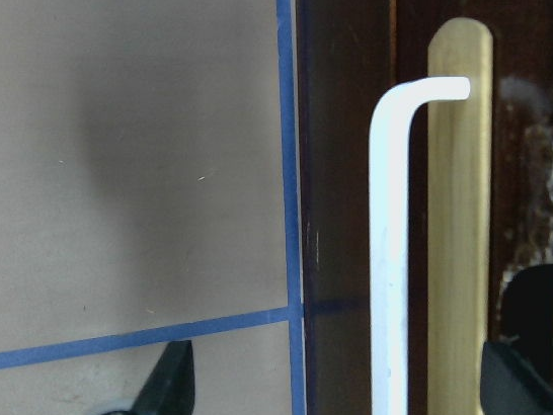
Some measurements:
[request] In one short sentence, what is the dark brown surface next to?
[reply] The dark brown surface is next to the grey tiles with blue lines.
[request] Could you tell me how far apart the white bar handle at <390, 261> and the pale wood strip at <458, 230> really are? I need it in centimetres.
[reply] Going straight from the white bar handle at <390, 261> to the pale wood strip at <458, 230> covers 3.0 cm.
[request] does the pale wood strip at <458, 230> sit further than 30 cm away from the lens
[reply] No.
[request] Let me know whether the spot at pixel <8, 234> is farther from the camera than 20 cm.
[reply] Yes.
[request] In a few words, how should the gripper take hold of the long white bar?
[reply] Grip its straight part gently
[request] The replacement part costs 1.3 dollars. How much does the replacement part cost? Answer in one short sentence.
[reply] The replacement part costs 1.3 dollars.
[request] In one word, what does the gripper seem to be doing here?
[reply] Reaching
